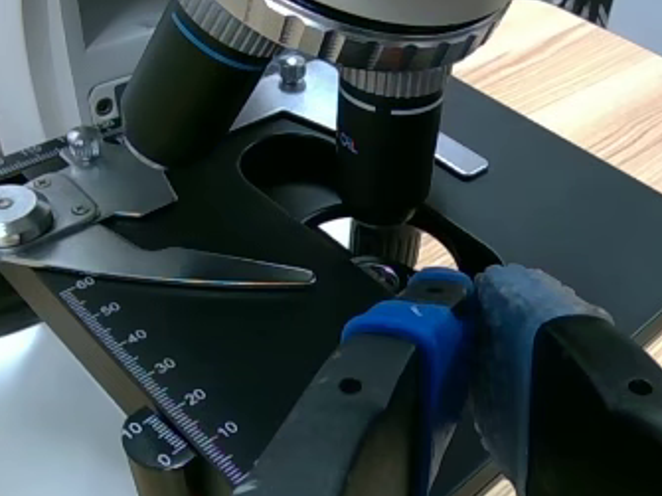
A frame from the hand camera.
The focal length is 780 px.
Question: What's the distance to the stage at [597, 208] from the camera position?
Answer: Around 7.7 in.

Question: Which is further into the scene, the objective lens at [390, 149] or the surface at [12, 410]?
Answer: The surface at [12, 410].

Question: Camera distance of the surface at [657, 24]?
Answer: Around 70.1 in.

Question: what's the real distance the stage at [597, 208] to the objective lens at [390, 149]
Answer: Around 2.6 in.

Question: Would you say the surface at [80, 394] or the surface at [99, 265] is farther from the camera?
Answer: The surface at [80, 394].

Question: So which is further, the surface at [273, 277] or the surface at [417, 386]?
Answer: The surface at [273, 277].

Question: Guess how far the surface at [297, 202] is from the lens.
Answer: Around 8.3 in.

